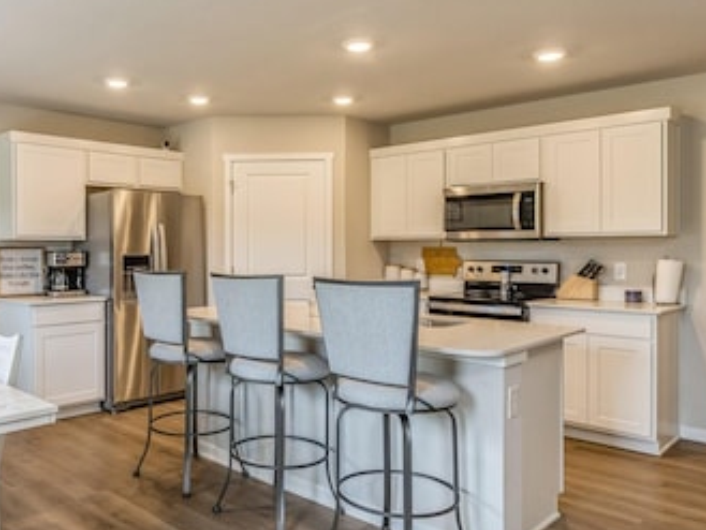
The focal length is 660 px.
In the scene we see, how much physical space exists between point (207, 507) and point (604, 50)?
3.17 meters

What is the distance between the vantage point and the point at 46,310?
4378mm

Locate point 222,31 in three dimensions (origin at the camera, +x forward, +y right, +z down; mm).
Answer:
(3213, -657, -1162)

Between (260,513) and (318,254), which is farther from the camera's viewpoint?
(318,254)

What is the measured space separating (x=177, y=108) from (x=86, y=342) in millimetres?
1907

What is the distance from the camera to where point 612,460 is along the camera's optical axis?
4142 mm

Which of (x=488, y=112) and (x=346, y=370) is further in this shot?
(x=488, y=112)

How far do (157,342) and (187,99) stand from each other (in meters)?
2.04

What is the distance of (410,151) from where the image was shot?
5.47 metres

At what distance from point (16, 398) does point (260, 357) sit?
1.13 meters

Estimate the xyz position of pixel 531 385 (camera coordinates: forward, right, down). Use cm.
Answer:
(283, 69, 48)

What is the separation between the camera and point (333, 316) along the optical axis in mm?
2577

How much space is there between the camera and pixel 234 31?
3.23 m

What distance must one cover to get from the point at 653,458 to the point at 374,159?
2942 millimetres

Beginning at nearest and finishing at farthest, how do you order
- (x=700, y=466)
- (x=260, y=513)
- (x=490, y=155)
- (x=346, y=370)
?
(x=346, y=370)
(x=260, y=513)
(x=700, y=466)
(x=490, y=155)

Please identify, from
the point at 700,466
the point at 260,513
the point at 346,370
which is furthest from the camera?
the point at 700,466

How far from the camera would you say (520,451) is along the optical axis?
9.02ft

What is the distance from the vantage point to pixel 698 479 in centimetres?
387

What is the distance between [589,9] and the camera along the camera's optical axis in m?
3.16

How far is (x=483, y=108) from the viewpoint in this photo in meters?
5.33

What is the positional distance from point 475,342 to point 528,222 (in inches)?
90.3

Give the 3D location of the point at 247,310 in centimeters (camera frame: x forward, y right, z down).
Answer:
(294, -48, 20)

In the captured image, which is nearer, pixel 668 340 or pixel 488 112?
pixel 668 340
